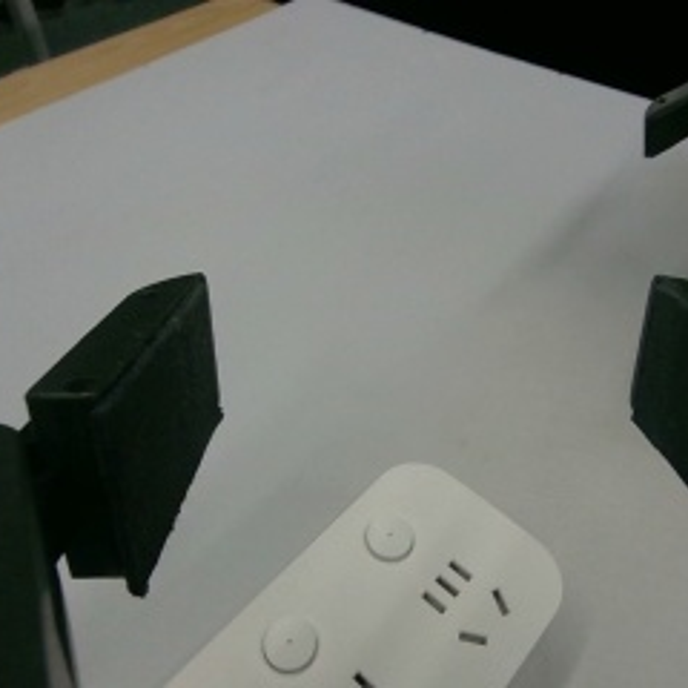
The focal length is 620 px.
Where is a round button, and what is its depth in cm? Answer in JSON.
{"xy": [290, 637], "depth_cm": 17.3}
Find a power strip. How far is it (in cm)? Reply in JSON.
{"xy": [414, 603], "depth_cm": 18.2}
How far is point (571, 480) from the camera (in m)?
0.246
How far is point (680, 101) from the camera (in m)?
0.264
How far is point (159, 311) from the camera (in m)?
0.095
